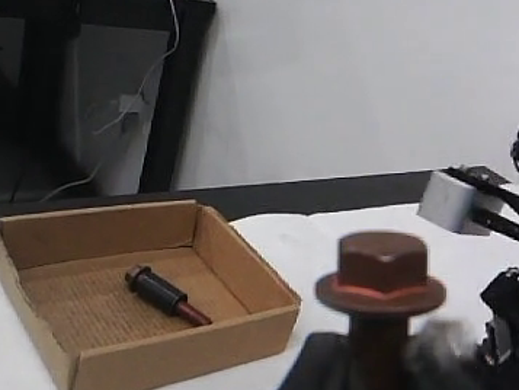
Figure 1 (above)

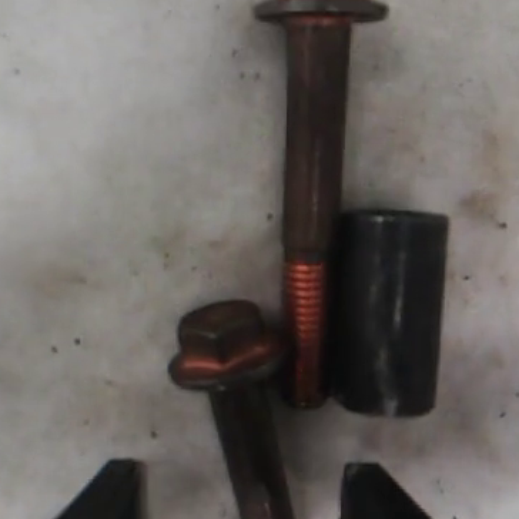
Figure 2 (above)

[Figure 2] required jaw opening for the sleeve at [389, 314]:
1.8 cm.
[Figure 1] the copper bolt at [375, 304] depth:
9.9 cm.
